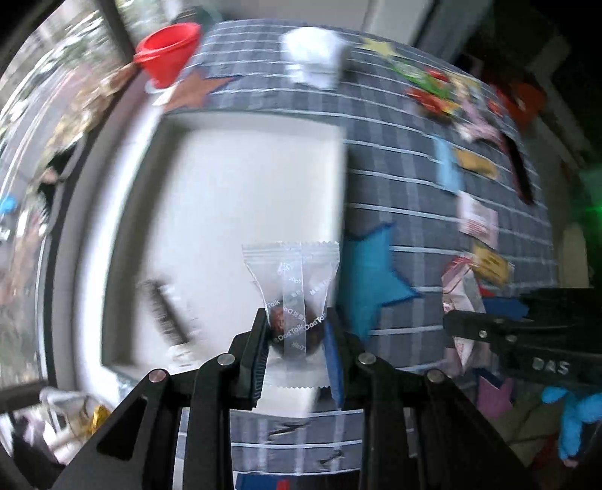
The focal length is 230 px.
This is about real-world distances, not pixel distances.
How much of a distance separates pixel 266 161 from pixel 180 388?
225mm

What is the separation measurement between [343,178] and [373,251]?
0.086 m

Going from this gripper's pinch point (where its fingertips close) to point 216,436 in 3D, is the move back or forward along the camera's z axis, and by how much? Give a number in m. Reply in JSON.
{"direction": "back", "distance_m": 0.087}

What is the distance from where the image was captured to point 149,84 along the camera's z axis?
2.541 feet

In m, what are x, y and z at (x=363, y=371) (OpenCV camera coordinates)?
(0.023, 0.040, 0.072)

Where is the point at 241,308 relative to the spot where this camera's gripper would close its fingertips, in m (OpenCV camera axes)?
(-0.050, 0.013, 0.073)

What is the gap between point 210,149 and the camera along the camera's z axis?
0.232m

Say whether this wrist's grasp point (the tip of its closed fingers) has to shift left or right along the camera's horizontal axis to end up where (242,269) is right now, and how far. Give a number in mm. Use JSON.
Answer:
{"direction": "left", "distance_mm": 50}

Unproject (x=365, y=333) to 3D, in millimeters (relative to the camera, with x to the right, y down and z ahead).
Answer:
(67, 76, 211)

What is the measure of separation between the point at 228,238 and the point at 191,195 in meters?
0.066

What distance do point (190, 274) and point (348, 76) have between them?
36.0cm

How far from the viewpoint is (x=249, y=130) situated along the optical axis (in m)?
0.230

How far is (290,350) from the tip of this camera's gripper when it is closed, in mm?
23

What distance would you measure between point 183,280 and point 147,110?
1.292 m

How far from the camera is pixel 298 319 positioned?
4.56 inches

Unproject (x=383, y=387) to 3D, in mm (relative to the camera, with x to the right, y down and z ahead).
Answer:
(27, 41, 61)

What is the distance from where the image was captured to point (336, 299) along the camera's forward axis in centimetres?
21.5

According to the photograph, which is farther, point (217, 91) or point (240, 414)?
point (217, 91)

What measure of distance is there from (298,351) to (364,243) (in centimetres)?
14.7

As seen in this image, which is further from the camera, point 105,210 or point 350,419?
point 105,210

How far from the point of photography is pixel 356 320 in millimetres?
213

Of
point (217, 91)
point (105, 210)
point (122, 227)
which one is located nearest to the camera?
point (122, 227)

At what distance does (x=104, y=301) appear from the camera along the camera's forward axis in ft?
0.524

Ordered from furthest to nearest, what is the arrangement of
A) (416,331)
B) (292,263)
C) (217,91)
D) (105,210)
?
(105,210) → (217,91) → (416,331) → (292,263)

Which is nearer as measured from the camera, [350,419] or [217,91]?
[350,419]

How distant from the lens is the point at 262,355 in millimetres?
89

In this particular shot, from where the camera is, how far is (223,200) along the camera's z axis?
0.222m
